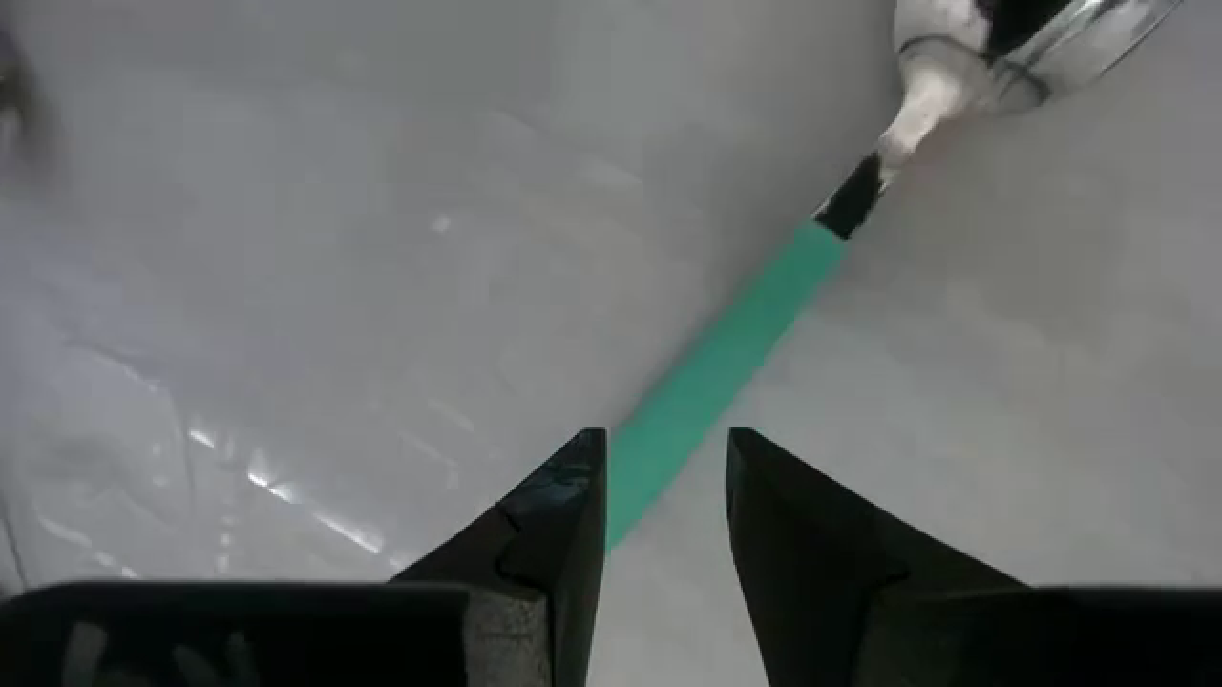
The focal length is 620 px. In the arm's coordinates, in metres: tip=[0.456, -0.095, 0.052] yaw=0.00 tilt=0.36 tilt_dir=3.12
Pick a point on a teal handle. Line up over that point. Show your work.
Teal handle: pixel (655, 439)
Where the gripper would land: (722, 374)
Gap right in the image ≈ -0.016 m
Gap up in the image ≈ -0.022 m
Image right, in the arm's axes = (cos(yaw), sin(yaw)) = (cos(0.00), sin(0.00)) = (1.000, 0.000)
Image up, in the arm's axes = (-sin(yaw), cos(yaw)) = (0.000, 1.000)
Move = gap right × image right + gap up × image up = -0.016 × (1.000, 0.000) + (-0.022) × (0.000, 1.000) = (-0.016, -0.022) m
Goal = tip + move = (0.456, -0.095) + (-0.016, -0.022) = (0.440, -0.117) m
Length of the move = √((-0.016)² + (-0.022)²) = 0.027 m
Lined up already (within 0.02 m)? 0.027 ≥ 0.02, so no
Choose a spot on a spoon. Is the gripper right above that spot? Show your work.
Spoon: pixel (995, 56)
Where the gripper would land: (722, 374)
Gap right in the image ≈ 0.044 m
Gap up in the image ≈ 0.065 m
Image right, in the arm's axes = (cos(yaw), sin(yaw)) = (cos(0.00), sin(0.00)) = (1.000, 0.000)
Image up, in the arm's axes = (-sin(yaw), cos(yaw)) = (0.000, 1.000)
Move = gap right × image right + gap up × image up = 0.044 × (1.000, 0.000) + 0.065 × (0.000, 1.000) = (0.044, 0.065) m
Goal = tip + move = (0.456, -0.095) + (0.044, 0.065) = (0.500, -0.030) m
Length of the move = √(0.044² + 0.065²) = 0.078 m
Lined up (within 0.02 m)? 0.078 ≥ 0.02, so no
